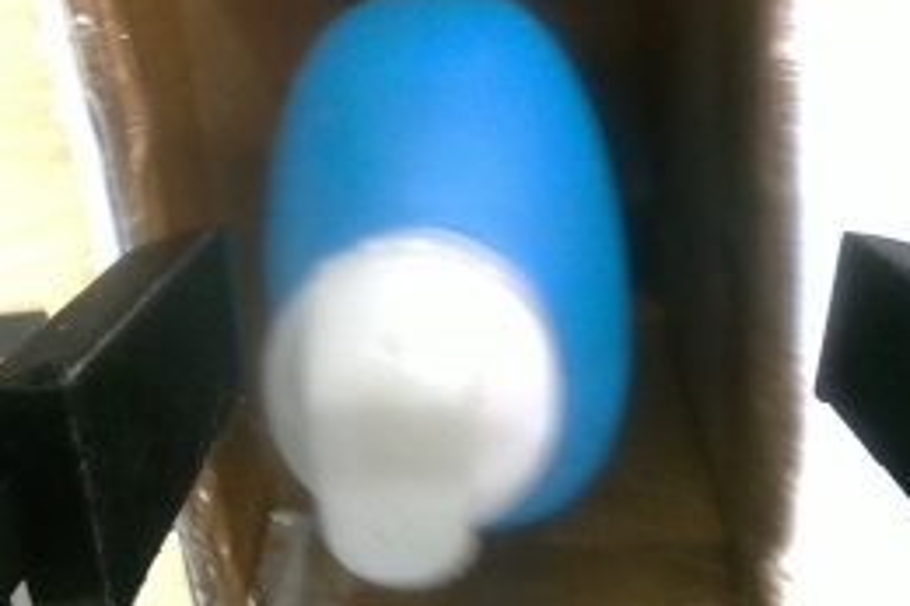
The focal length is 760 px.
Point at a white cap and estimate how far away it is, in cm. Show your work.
Position in the image: (411, 366)
Edges: (347, 253), (481, 522)
Size in pixels = √((481 − 347)² + (522 − 253)²) = 301 px
True size ≈ 3.9 cm
Distance = focal length × true size ÷ size in pixels = 760 × 3.9 ÷ 301 = 9.8 cm
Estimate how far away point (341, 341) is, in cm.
9.2
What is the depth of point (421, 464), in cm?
9.4
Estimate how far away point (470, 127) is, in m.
0.10
